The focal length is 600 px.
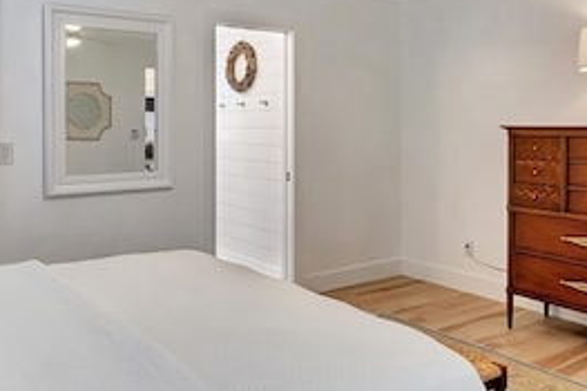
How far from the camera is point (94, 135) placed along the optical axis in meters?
3.55

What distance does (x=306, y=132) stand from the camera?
4.58m

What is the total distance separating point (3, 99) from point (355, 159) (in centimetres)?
275

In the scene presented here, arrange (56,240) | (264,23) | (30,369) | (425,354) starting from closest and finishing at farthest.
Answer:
(30,369) → (425,354) → (56,240) → (264,23)

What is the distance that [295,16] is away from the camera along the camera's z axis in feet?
14.4

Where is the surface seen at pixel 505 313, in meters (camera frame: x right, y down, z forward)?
(1.41, 0.76, 4.30)

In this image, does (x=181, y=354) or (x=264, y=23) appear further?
(x=264, y=23)

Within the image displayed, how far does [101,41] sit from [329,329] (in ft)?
8.24

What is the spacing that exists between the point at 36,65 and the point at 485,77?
3.16m

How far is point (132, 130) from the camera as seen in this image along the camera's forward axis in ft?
12.1

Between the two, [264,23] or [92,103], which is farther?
[264,23]

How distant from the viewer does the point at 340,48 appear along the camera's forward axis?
15.5 feet

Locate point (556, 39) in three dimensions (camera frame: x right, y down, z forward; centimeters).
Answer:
(176, -108, 409)

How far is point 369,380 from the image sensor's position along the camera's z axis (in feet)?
4.82

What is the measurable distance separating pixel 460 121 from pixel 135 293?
3.37m

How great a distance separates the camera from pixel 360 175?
16.3 feet

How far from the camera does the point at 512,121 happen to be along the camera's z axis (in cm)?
439

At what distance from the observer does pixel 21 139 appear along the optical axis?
10.8 feet

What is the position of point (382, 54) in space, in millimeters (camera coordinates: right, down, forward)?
(734, -1206, 5006)

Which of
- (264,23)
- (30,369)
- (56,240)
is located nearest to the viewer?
(30,369)

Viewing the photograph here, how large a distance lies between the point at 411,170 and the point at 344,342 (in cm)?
362

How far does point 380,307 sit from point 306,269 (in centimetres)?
61
